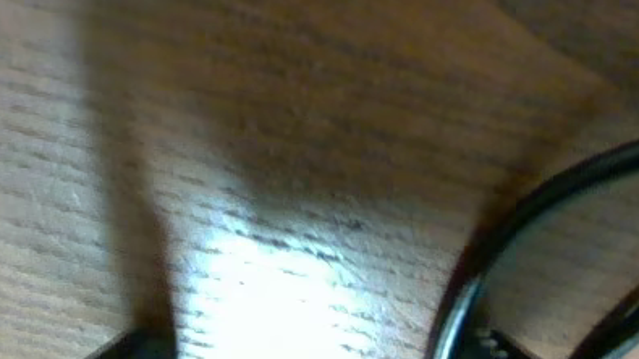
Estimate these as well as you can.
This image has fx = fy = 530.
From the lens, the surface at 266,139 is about 7.8 centimetres away.
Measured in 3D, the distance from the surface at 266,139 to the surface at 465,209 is 3.3 centimetres.
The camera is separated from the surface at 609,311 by 9.3 centimetres.
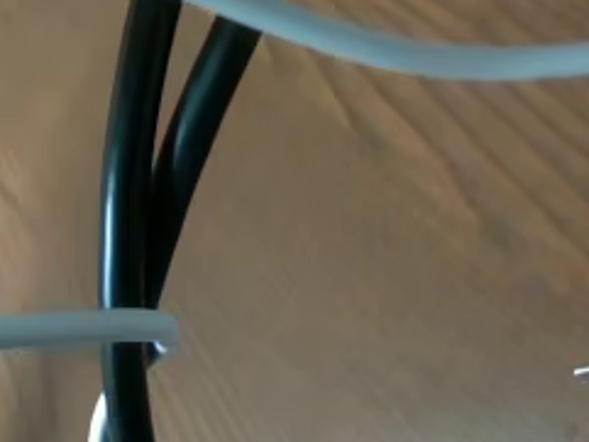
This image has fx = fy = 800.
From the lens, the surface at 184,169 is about 10.3 centimetres away.
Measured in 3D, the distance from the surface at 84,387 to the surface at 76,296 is 6.0 centimetres.
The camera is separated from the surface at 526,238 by 32.8 centimetres.
